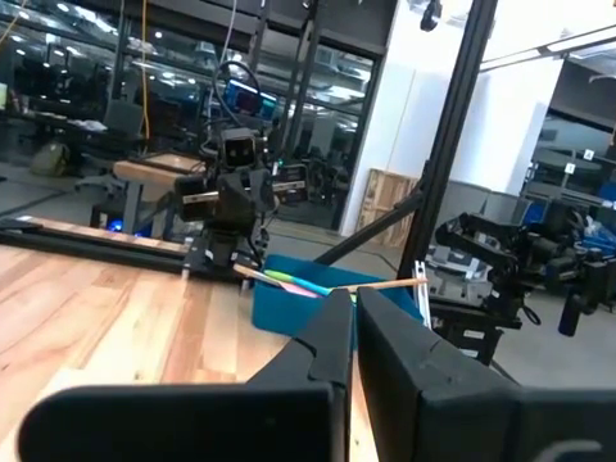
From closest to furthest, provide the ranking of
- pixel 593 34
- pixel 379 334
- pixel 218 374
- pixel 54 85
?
pixel 379 334 < pixel 218 374 < pixel 593 34 < pixel 54 85

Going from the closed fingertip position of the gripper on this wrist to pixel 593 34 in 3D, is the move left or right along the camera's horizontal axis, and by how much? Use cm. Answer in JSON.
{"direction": "right", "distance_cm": 214.8}

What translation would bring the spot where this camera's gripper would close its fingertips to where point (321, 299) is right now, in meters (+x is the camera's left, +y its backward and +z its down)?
(-0.006, -0.483, 0.078)

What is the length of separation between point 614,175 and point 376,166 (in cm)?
284.2

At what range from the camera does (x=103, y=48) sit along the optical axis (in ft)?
14.652

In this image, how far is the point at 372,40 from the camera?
4959 millimetres

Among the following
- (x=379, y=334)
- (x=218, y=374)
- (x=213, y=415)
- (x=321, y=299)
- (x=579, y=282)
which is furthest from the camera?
(x=579, y=282)

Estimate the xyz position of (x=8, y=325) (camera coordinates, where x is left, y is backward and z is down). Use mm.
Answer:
(331, -464, 104)

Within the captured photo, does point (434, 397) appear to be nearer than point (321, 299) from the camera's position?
Yes

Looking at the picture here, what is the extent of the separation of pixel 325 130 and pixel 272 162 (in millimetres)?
4565

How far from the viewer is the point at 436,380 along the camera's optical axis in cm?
6.0

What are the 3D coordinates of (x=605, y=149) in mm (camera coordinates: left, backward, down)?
(-3563, -4845, -977)

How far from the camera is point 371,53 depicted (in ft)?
16.187

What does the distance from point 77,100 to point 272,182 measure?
15.582 feet

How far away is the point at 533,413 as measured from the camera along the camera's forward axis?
3.5 centimetres

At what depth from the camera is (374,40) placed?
16.269 feet

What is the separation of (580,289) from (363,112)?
4.579 metres

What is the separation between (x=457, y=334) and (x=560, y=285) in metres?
0.220

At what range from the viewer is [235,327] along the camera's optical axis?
586 millimetres

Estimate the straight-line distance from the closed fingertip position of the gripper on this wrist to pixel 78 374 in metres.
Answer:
0.405

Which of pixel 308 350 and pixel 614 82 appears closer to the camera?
pixel 308 350

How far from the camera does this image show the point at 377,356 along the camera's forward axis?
81 mm

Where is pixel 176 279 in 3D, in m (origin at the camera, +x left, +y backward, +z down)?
(0.224, -0.713, 0.082)

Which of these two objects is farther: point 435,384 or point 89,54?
point 89,54

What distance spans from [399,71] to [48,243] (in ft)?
15.822

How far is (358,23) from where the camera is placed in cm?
492.7

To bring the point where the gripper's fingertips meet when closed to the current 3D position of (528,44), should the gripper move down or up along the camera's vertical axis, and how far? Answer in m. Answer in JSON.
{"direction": "up", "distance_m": 1.707}
